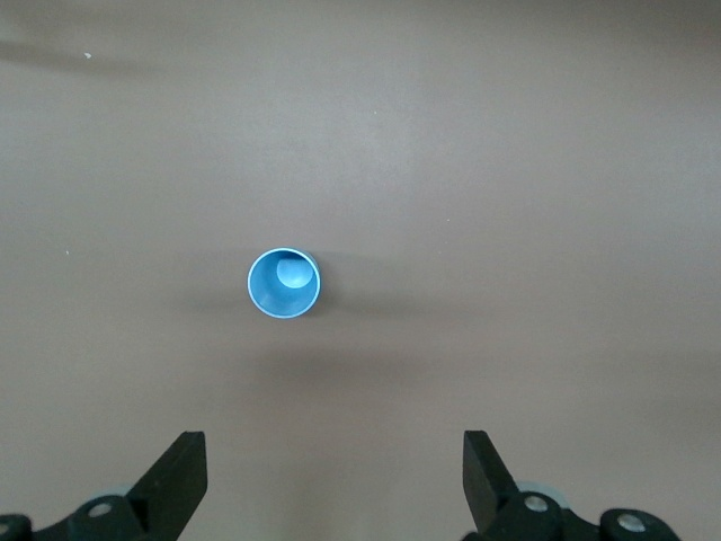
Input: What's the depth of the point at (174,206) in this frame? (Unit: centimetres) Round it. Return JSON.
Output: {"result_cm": 55}
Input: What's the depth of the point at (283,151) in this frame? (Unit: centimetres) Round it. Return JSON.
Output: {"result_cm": 55}
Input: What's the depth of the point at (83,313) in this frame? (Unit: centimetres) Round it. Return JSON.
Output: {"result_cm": 58}
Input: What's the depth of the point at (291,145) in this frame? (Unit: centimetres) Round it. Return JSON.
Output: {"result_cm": 55}
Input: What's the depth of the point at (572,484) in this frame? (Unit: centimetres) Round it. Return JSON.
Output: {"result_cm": 65}
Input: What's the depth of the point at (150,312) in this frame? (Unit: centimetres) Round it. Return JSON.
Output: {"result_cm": 58}
